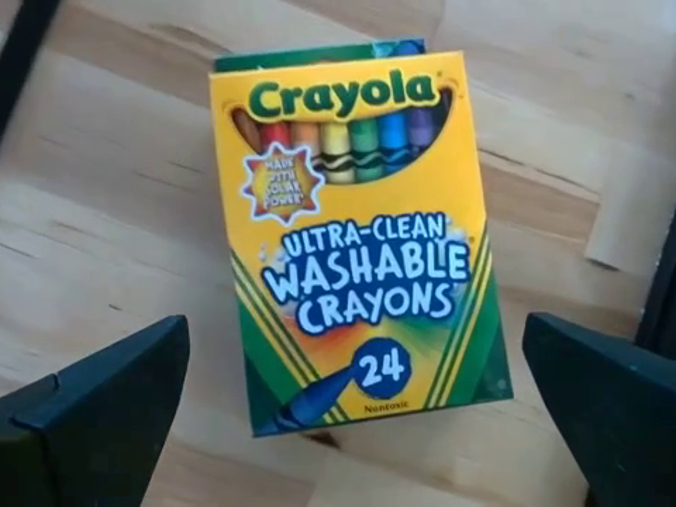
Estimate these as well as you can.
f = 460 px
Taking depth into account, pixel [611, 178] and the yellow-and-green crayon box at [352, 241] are 4.3in apart.
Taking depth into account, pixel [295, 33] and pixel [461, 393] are 5.1in apart.
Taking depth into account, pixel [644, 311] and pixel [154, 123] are 7.2in apart.
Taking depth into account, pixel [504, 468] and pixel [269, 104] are 5.5in apart.
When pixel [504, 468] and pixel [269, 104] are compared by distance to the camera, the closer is pixel [269, 104].
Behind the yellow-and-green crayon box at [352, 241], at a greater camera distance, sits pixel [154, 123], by 1.1in.
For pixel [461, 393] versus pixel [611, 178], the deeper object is pixel [611, 178].
